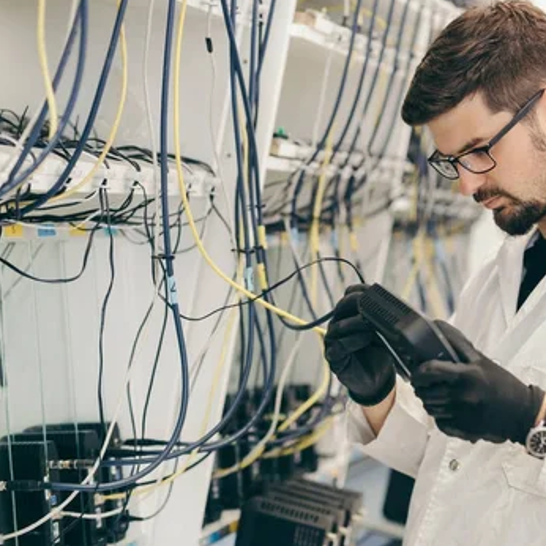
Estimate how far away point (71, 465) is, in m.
1.426
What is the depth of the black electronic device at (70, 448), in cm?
153.0
